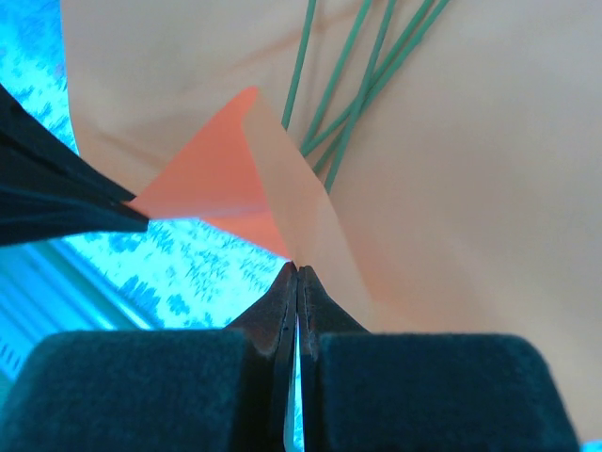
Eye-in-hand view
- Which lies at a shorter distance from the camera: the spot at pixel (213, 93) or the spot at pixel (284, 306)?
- The spot at pixel (284, 306).
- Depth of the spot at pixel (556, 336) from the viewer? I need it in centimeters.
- Roughly 22.0 centimetres.
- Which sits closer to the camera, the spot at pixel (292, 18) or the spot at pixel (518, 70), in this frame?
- The spot at pixel (518, 70).
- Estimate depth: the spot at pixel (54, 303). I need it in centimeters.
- Roughly 35.3 centimetres.
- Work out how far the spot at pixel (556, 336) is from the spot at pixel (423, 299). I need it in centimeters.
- Roughly 7.8 centimetres.
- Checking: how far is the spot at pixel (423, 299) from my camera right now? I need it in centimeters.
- Roughly 24.4 centimetres.
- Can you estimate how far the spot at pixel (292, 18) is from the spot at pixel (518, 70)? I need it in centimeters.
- Roughly 15.4 centimetres.
